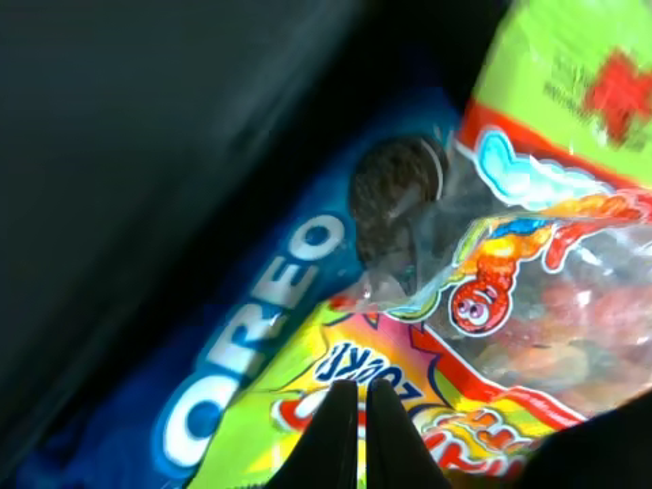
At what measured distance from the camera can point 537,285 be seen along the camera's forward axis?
14.1 cm

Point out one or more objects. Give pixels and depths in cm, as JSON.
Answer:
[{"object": "gummy bag", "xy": [573, 272], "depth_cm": 14.2}, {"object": "Oreo packet", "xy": [247, 355], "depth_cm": 13.4}]

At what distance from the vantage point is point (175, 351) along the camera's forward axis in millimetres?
135

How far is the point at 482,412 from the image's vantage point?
0.15 metres

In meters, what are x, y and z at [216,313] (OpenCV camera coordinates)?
(-0.033, 0.021, 0.136)

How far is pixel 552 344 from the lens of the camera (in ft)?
0.47

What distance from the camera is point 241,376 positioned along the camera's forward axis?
13.4 cm

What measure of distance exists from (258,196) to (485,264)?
76mm

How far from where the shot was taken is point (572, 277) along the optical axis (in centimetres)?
14.2

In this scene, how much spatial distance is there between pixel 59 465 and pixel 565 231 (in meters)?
0.17

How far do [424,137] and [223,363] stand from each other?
0.09 m

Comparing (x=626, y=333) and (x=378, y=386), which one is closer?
(x=378, y=386)

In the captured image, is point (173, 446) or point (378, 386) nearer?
point (378, 386)

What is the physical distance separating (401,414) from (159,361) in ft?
0.29

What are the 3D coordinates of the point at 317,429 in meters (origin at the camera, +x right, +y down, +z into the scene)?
(-0.001, 0.029, 0.070)

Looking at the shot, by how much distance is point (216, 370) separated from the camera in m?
0.13

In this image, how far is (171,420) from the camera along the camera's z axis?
132mm
